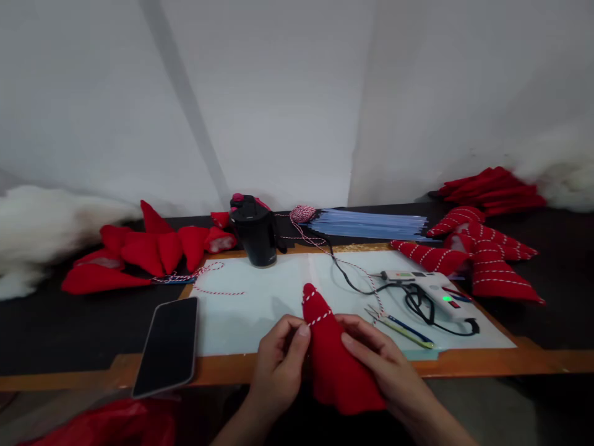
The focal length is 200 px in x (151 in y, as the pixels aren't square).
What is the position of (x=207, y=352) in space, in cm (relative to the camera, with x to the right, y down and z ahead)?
(-14.0, 26.8, 29.7)

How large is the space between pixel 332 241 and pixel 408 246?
18.2 centimetres

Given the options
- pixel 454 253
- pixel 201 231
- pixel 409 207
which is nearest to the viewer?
pixel 454 253

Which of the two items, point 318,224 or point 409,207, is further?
point 409,207

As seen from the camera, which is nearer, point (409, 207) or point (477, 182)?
point (477, 182)

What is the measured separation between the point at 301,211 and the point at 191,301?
1.380ft

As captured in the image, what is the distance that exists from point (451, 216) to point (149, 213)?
86.9 cm

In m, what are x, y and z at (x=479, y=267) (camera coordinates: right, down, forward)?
(0.351, 0.114, 0.402)

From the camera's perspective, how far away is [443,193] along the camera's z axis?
800 mm

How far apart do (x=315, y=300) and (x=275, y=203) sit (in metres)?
0.54

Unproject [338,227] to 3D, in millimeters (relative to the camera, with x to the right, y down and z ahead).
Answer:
(125, 17, 618)

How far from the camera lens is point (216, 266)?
18.68 inches

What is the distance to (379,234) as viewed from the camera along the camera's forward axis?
574 mm

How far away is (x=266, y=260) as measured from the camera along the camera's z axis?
0.46 metres

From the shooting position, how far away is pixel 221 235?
52.4 cm

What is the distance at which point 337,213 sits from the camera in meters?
0.69

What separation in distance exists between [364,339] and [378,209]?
0.82 metres

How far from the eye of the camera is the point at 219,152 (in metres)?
0.58

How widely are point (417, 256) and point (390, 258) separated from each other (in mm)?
55

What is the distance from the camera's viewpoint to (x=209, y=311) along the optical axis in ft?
1.19

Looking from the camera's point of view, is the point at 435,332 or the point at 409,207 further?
the point at 409,207

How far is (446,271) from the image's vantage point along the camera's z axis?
15.92 inches

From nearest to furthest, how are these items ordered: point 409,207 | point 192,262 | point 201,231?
point 192,262 → point 201,231 → point 409,207
